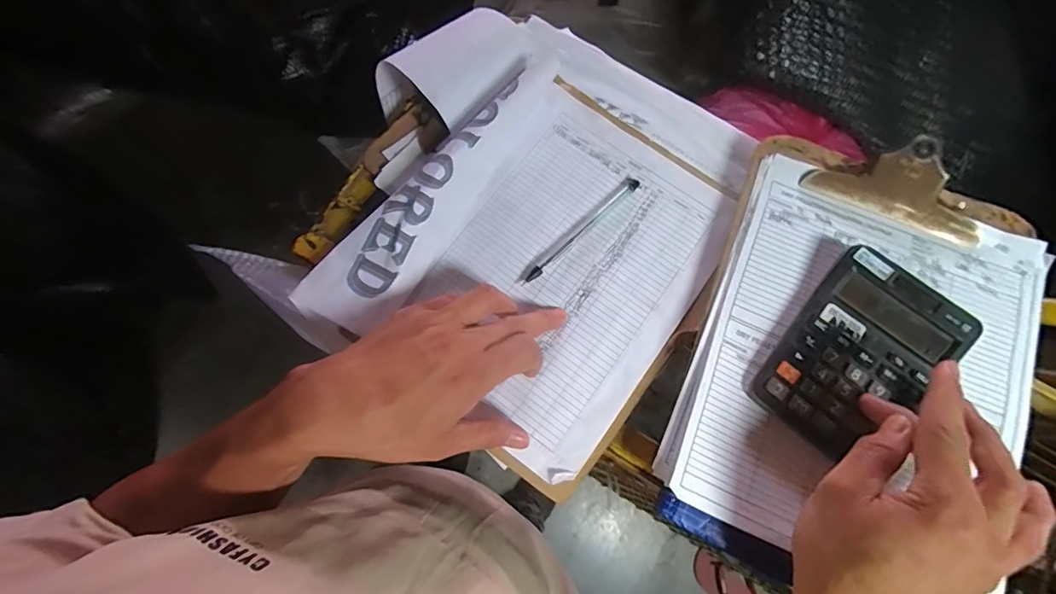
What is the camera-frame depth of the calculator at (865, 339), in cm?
33.5
